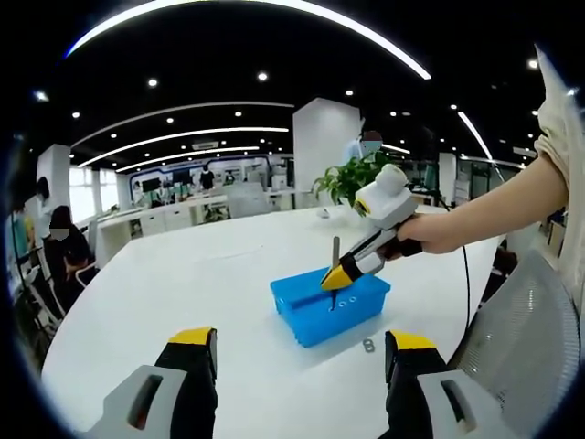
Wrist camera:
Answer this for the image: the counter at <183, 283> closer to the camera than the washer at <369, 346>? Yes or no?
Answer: No.
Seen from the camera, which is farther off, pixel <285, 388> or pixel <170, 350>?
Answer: Pixel <285, 388>.
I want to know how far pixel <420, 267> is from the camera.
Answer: 44.6 cm.
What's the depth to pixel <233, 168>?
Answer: 482.3 cm.
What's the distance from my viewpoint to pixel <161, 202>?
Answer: 433.2 cm.
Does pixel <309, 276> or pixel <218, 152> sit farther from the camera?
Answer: Pixel <218, 152>.
